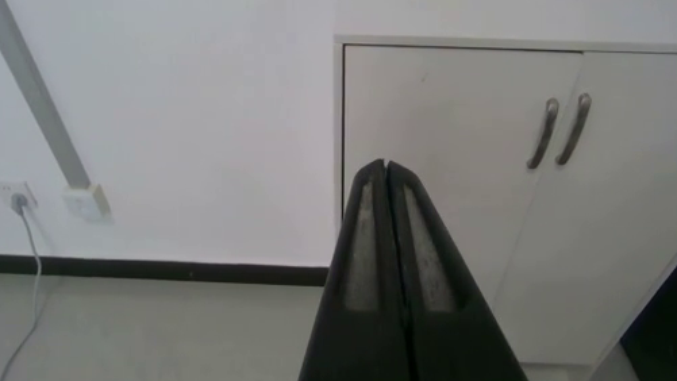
Report the depth value at the spot at pixel (352, 95).
A) 927 millimeters
B) 476 millimeters
C) 125 millimeters
D) 244 millimeters
=> B)
Depth reading at the white cabinet at (461, 7)?
A) 76 millimeters
B) 268 millimeters
C) 503 millimeters
D) 143 millimeters
=> C)
Are the camera and the spot at pixel (595, 47) separated by more than 1000 millimeters?
A) No
B) Yes
=> A)
Please tell me the depth of the spot at pixel (272, 11) as seen from the camera.
A) 709 millimeters
B) 1516 millimeters
C) 3243 millimeters
=> A)
Tell me: the spot at pixel (57, 324) or the spot at pixel (476, 169), which is nearer the camera?
A) the spot at pixel (57, 324)
B) the spot at pixel (476, 169)
=> B)
Can you measure the spot at pixel (227, 306) to the white cabinet at (461, 7)?
A) 876 millimeters
B) 418 millimeters
=> A)
Depth estimate for the spot at pixel (77, 362), please.
A) 998 millimeters
B) 683 millimeters
=> A)
